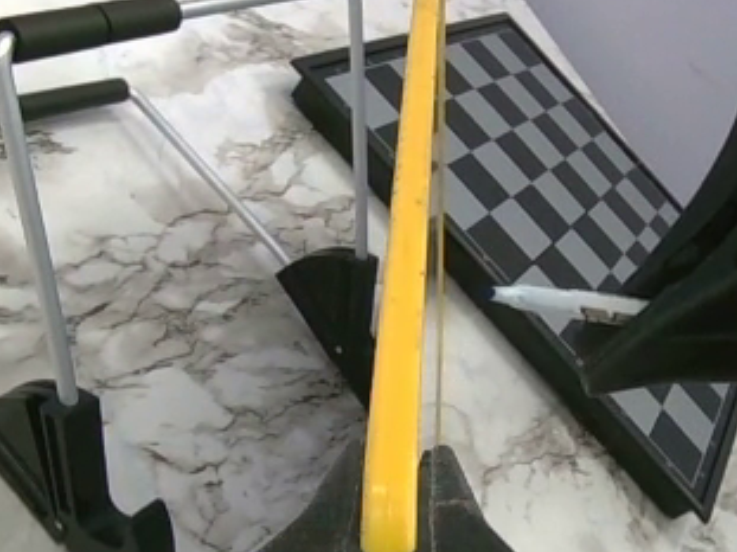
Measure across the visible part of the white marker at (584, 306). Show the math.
True size: about 5.2 cm
Edge pixels: (493, 292), (636, 314)
Apparent size = sqrt((636 - 493)^2 + (314 - 292)^2) = 145 px
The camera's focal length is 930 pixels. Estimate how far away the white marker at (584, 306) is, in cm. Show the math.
Depth = focal length * true size / apparent size = 930 * 5.2 / 145 = 33.4 cm
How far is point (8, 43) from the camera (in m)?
0.206
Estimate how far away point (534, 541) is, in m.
0.408
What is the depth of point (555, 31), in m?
0.898
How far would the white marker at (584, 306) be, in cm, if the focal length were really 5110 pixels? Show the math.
Depth = focal length * true size / apparent size = 5110 * 5.2 / 145 = 183.3 cm
